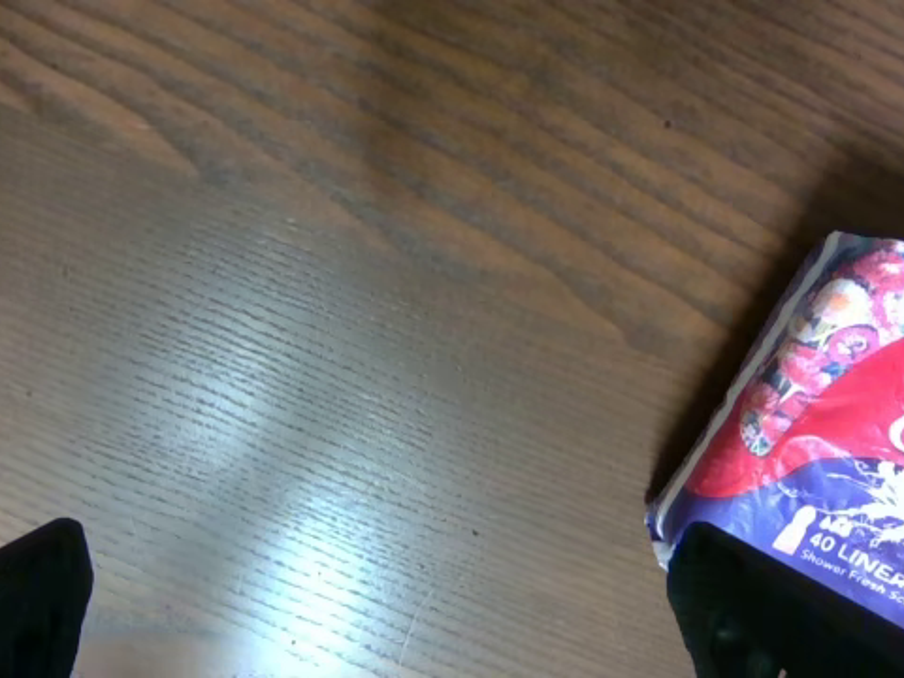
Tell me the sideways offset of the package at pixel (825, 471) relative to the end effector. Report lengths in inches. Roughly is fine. About 5 inches right.
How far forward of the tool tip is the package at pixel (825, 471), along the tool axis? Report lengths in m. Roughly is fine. Close to 0.07 metres.
